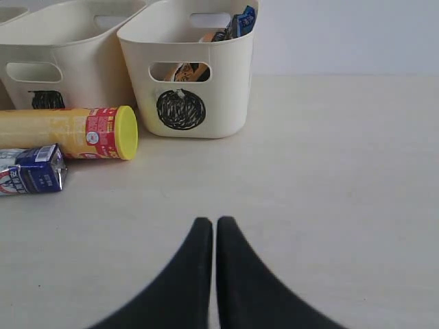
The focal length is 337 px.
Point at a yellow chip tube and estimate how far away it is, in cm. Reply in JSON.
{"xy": [69, 132], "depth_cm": 42.1}
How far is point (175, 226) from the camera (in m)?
0.356
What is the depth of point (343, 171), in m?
0.414
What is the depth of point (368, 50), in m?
0.618
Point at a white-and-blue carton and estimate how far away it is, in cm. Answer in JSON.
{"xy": [31, 170], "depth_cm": 38.3}
